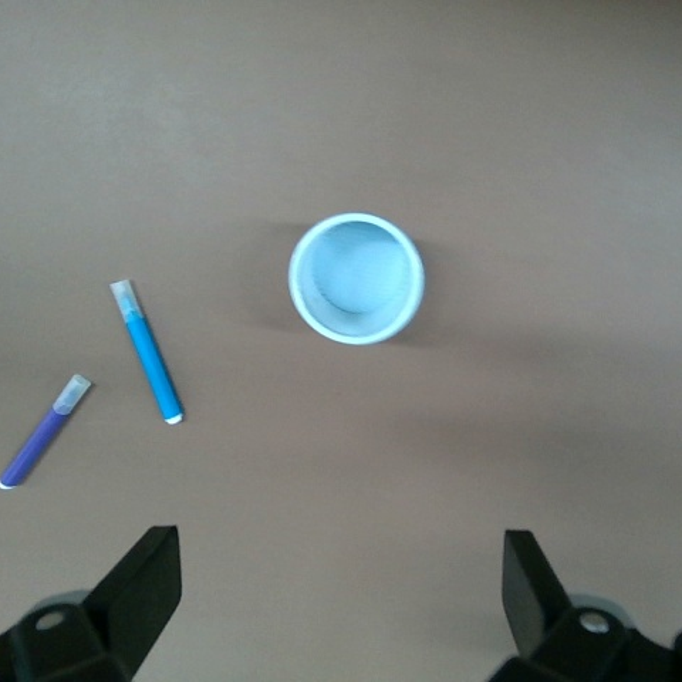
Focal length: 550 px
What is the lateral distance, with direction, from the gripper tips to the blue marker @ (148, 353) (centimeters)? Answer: 19 cm to the left.
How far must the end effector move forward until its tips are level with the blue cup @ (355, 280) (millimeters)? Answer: 318 mm.
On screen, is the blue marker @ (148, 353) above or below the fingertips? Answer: Above.
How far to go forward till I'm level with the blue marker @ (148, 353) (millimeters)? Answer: 318 mm.
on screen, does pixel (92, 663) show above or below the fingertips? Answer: Below.
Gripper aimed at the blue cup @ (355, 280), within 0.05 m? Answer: No.
